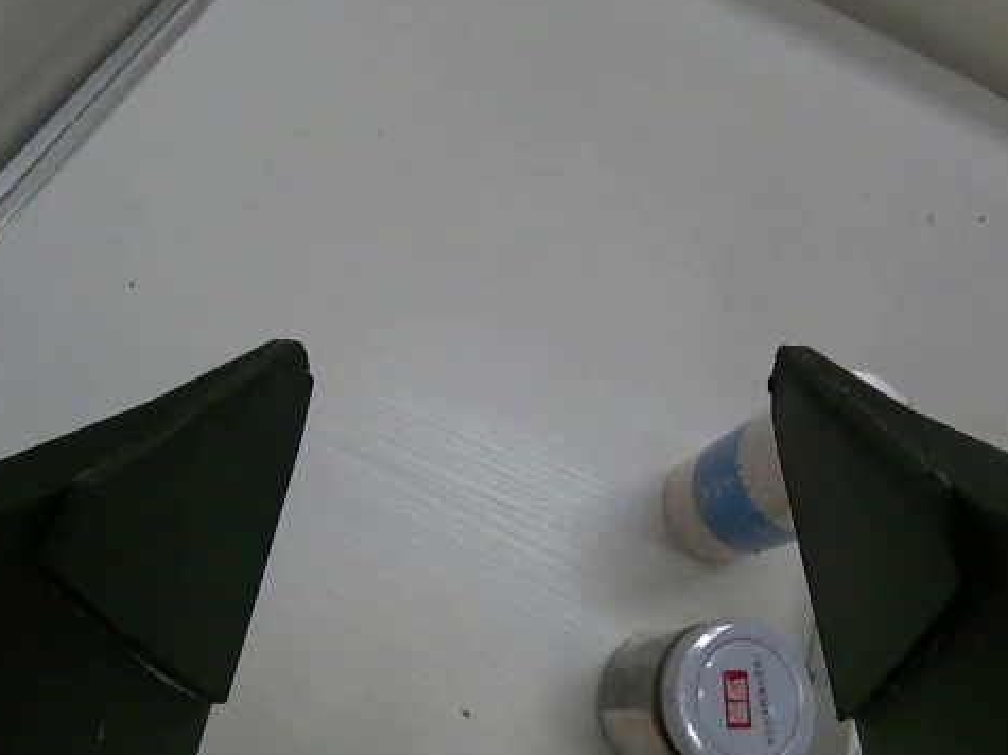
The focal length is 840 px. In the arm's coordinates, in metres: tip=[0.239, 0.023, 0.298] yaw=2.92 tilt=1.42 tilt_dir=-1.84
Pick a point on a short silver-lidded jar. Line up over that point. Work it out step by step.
Short silver-lidded jar: at (716, 694)
Where the gripper would land: (365, 597)
Gap right in the picture ≈ 0.130 m
Gap up in the picture ≈ -0.043 m
Picture right, in the arm's axes = (cos(yaw), sin(yaw)) = (cos(2.92), sin(2.92)) = (-0.976, 0.220)
Picture up, in the arm's axes = (-sin(yaw), cos(yaw)) = (-0.220, -0.976)
Move = gap right * picture right + gap up * picture up = 0.130 * (-0.976, 0.220) + (-0.043) * (-0.220, -0.976) = (-0.117, 0.071) m
Goal = tip + move = (0.239, 0.023) + (-0.117, 0.071) = (0.122, 0.094) m
Length of the move = sqrt((-0.117)^2 + 0.071^2) = 0.137 m
Lined up before the move (within 0.02 m)? 0.137 >= 0.02, so no
